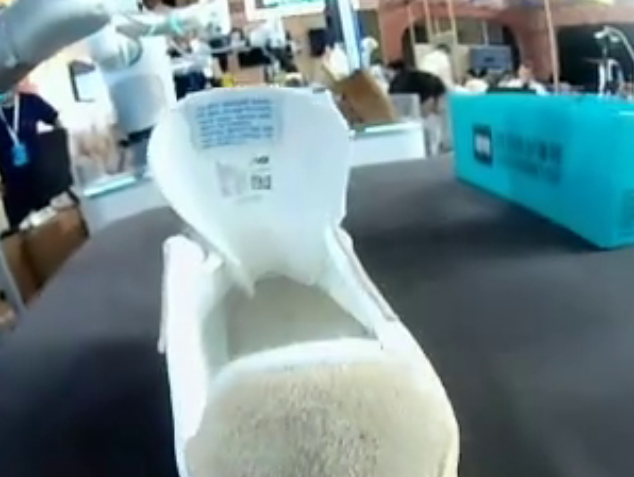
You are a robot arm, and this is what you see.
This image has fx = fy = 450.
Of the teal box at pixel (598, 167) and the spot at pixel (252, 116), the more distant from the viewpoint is the teal box at pixel (598, 167).
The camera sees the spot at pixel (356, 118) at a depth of 1.51 m.
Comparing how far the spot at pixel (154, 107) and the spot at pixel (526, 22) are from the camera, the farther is the spot at pixel (526, 22).
